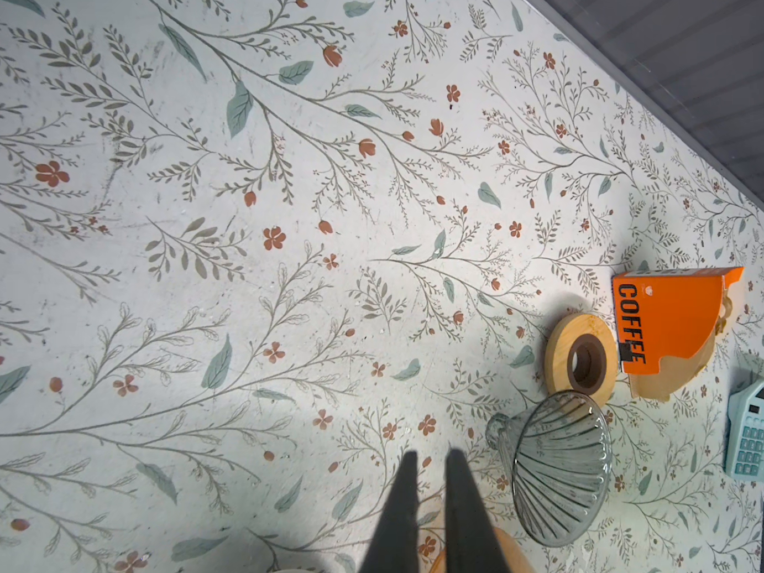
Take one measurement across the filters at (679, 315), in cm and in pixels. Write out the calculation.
Actual size ≈ 12.0 cm
Edge pixels: (678, 269), (682, 387)
Size in pixels = √((682 − 678)² + (387 − 269)²) = 118 px
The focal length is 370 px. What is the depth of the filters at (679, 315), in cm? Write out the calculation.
Depth = focal length × actual size / size in pixels = 370 × 12.0 / 118 = 37.6 cm
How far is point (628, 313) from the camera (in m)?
0.445
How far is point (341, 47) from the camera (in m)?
0.315
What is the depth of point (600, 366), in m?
0.406
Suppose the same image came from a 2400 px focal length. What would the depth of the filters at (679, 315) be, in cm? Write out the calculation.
Depth = focal length × actual size / size in pixels = 2400 × 12.0 / 118 = 244.1 cm
